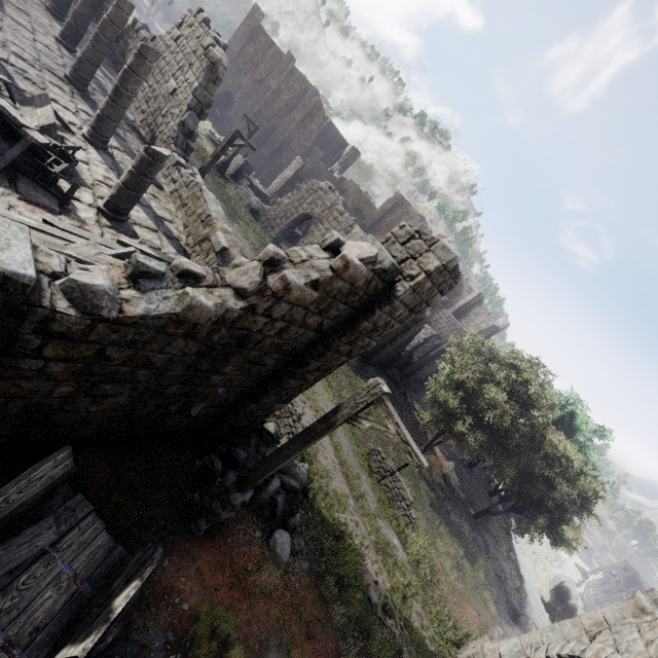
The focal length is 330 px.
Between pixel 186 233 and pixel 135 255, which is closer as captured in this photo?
pixel 135 255

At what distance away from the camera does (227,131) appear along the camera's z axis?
4100 cm

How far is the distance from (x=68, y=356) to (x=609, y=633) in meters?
14.1

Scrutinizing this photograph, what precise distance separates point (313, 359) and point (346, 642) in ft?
21.9

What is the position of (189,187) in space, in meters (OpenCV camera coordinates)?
(-4.85, -4.92, 11.45)

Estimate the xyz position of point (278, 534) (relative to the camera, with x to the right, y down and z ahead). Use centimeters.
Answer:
(-121, 489, 784)

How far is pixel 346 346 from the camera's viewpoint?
7.27 metres

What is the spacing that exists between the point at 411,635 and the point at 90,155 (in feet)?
55.1

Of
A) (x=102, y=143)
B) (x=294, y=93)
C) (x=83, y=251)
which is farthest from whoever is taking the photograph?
(x=294, y=93)

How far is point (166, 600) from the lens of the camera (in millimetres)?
5348

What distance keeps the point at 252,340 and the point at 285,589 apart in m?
5.73

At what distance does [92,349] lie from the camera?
407 centimetres

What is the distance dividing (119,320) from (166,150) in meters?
6.16

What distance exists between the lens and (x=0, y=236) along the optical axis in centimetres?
303

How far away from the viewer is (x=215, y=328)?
16.2 feet

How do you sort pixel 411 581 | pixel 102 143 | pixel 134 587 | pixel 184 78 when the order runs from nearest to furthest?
pixel 134 587, pixel 102 143, pixel 411 581, pixel 184 78

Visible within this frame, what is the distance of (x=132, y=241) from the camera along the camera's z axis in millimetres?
7930

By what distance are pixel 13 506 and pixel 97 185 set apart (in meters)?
8.30

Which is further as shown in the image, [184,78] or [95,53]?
[184,78]

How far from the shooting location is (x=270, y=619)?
21.5ft

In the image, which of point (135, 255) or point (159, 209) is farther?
point (159, 209)

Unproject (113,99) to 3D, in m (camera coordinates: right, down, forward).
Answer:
(-6.26, -6.67, 9.55)

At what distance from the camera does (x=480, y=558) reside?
58.7 feet
